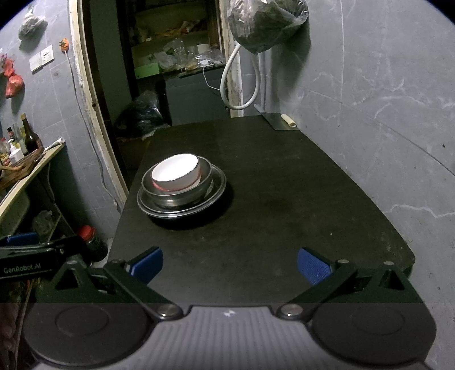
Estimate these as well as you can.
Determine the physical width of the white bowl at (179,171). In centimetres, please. 8.5cm
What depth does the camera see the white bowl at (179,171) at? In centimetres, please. 34.5cm
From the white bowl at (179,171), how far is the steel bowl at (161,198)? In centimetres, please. 5.4cm
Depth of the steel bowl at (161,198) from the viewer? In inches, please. 13.0in
